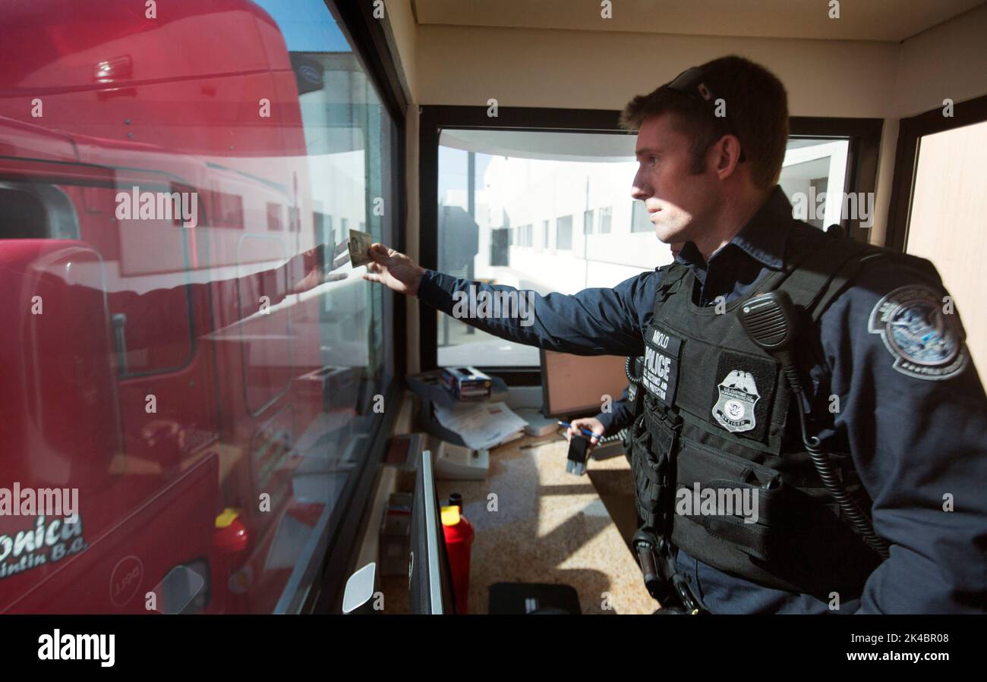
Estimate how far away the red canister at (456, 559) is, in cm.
117.9
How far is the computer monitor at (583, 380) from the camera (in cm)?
224.0
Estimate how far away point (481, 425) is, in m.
2.105
